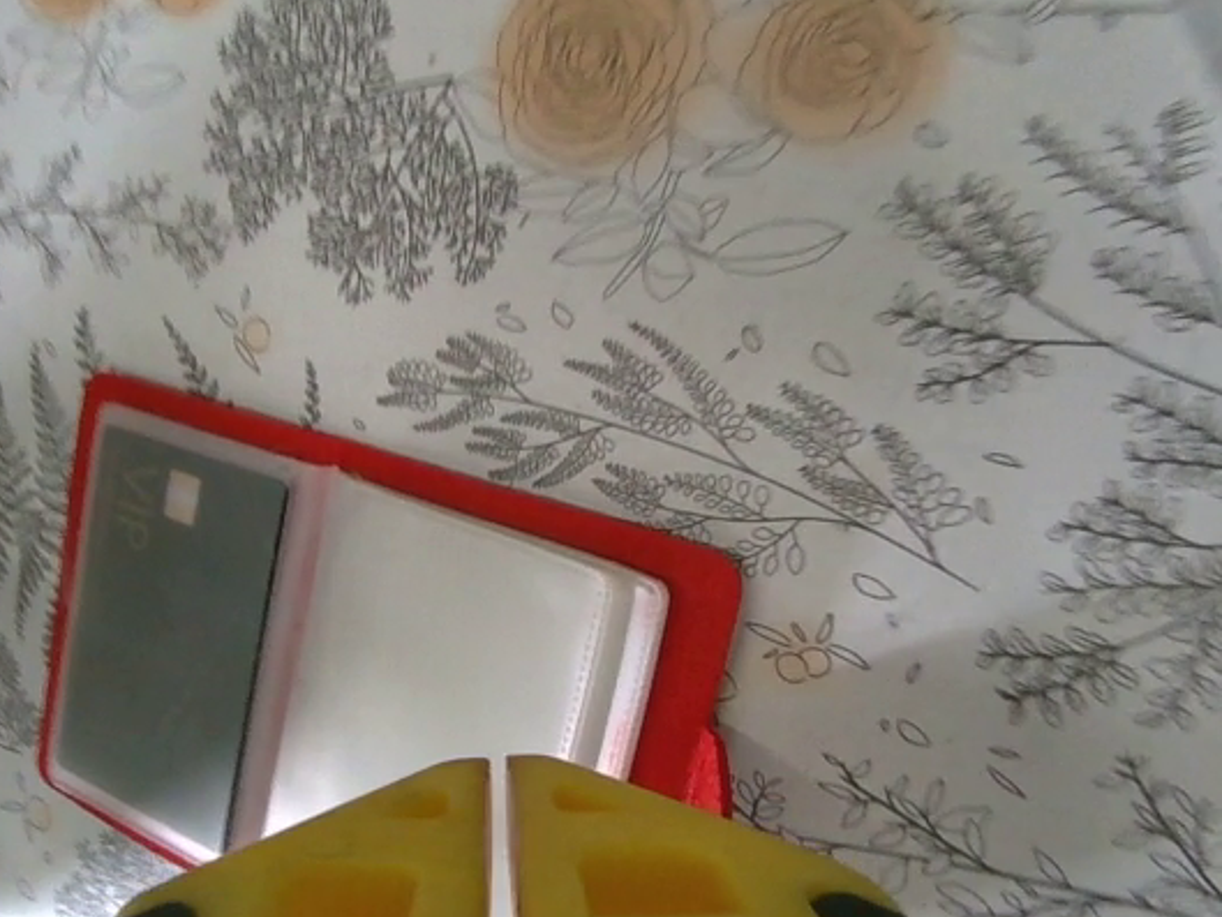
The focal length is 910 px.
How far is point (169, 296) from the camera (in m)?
0.21
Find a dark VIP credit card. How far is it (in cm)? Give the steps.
Pixel: (183, 537)
Edge pixels: (134, 809), (194, 453)
Span in the image = sqrt((194 - 134)**2 + (809 - 453)**2) = 361 px
Real span ~ 8.5 cm
Distance = focal length * real span / span in the image = 910 * 8.5 / 361 = 21.4 cm
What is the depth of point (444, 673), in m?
0.17
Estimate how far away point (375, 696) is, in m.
0.18
